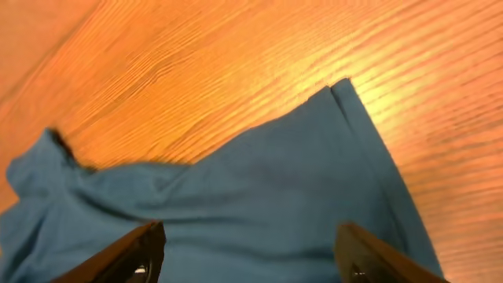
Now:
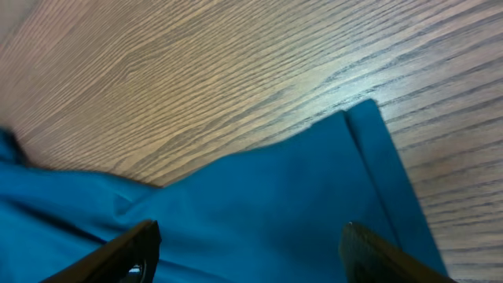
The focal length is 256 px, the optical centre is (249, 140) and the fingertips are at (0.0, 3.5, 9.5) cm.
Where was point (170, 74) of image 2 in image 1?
[193, 74]
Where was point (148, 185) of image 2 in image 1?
[178, 163]
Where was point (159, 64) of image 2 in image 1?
[184, 68]
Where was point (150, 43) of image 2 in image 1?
[176, 53]
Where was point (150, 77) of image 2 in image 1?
[177, 78]
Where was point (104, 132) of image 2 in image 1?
[138, 126]
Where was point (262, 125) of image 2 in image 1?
[266, 103]
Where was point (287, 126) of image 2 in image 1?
[285, 101]
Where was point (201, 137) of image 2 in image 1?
[221, 118]
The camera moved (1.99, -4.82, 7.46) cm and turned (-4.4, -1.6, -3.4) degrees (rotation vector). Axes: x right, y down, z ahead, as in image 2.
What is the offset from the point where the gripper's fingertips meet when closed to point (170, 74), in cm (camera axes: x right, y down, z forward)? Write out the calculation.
In image 1: (193, 74)
Lens distortion: small
With the camera's turn undone = (193, 74) rotated by (4.4, 1.6, 3.4) degrees = (204, 50)
Disparity in x = 204 - 170 = 34 px
Pixels from centre = 204 - 249 = -45 px
Depth = (focal length * move right - pixels from centre * move ahead) / disparity = (256 * 1.99 - (-45) * 7.46) / 34 = (509.44 - (-335.7)) / 34 = 845.14 / 34 = 24.9 cm
Right of the camera = (x - centre x) * depth / focal length = (170 - 249) * 24.9 / 256 = -7.7 cm
Down from the camera = (y - centre y) * depth / focal length = (74 - 140) * 24.9 / 256 = -6.4 cm
Offset = (right, down, depth) - fingertips = (-7.7, -6.4, 24.9) - (0.0, 3.5, 9.5) = (-7.7, -9.9, 15.4) cm
Between the fingers? no
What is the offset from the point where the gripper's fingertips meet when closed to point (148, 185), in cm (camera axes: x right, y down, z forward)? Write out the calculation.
In image 1: (178, 163)
Lens distortion: small
With the camera's turn undone = (178, 163) rotated by (4.4, 1.6, 3.4) degrees = (185, 139)
Disparity in y = 139 - 185 = -46 px
Pixels from centre = 139 - 140 = -1 px
Depth = (focal length * move down - pixels from centre * move ahead) / disparity = (256 * (-4.82) - (-1) * 7.46) / (-46) = (-1233.92 - (-7.46)) / (-46) = -1226.46 / (-46) = 26.7 cm
Right of the camera = (x - centre x) * depth / focal length = (148 - 249) * 26.7 / 256 = -10.5 cm
Down from the camera = (y - centre y) * depth / focal length = (185 - 140) * 26.7 / 256 = 4.7 cm
Offset = (right, down, depth) - fingertips = (-10.5, 4.7, 26.7) - (0.0, 3.5, 9.5) = (-10.5, 1.2, 17.2) cm
Between the fingers? no
